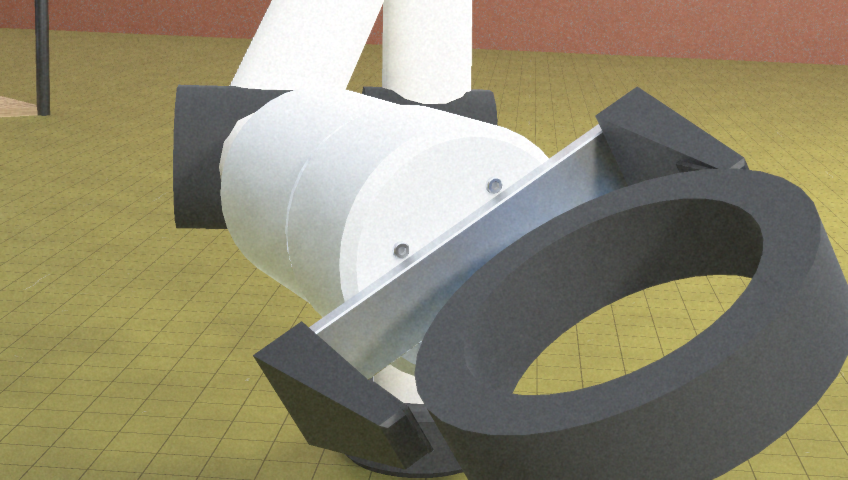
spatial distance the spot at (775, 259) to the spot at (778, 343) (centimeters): 2.5
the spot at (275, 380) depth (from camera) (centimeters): 39.1
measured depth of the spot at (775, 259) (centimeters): 31.8
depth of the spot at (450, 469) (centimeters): 72.3
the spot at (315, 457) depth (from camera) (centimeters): 74.6
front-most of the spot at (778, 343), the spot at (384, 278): spot at (778, 343)
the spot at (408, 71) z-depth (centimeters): 70.3
